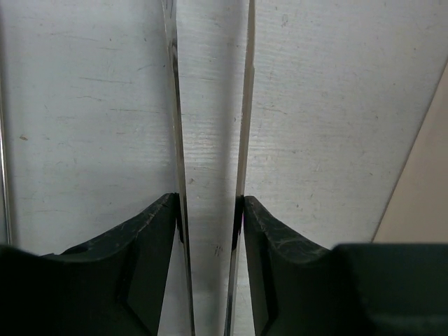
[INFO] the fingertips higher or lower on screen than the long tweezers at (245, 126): lower
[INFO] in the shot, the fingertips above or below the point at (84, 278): above
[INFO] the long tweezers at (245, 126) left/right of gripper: right
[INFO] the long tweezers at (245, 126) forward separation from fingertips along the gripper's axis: 5 centimeters
